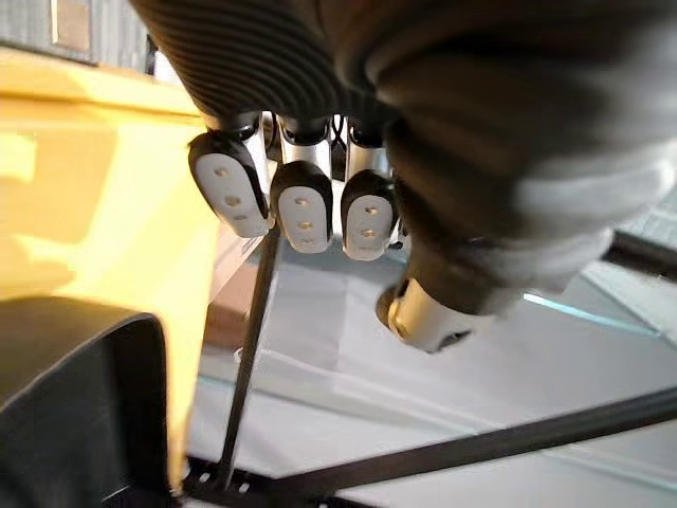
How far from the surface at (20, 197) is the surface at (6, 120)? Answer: Straight line: 2.6 cm.
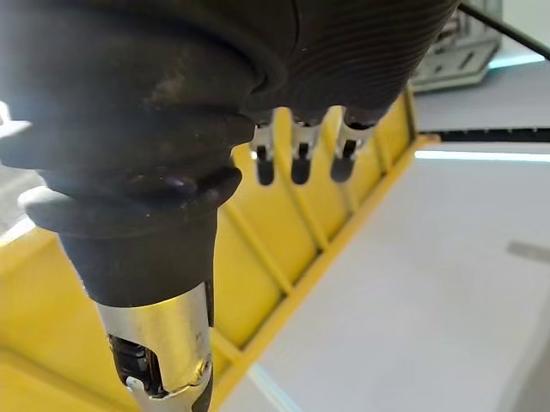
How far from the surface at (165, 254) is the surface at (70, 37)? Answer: Straight line: 4.8 cm.
